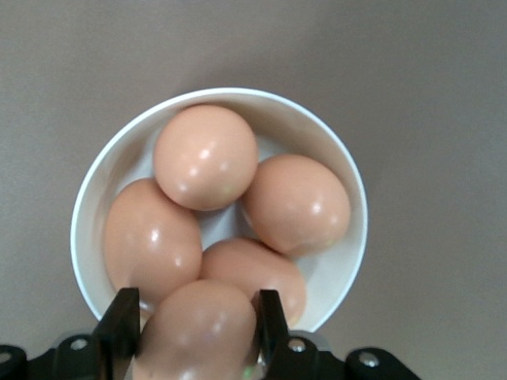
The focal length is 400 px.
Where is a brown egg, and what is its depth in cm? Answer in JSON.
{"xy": [297, 209], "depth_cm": 15.6}
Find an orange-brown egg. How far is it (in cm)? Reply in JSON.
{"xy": [153, 245], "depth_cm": 15.9}
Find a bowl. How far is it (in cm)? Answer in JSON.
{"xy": [285, 128], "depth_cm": 17.1}
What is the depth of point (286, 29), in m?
0.189
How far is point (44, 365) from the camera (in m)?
0.112
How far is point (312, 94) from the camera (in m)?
0.197
